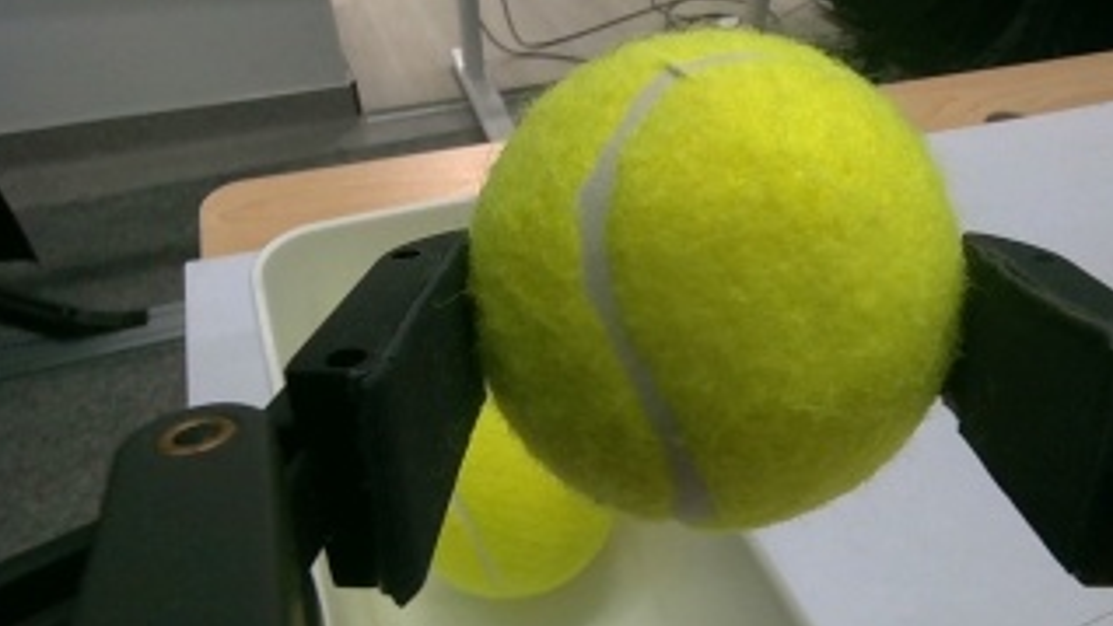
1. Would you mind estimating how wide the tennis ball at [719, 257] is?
5.4 cm
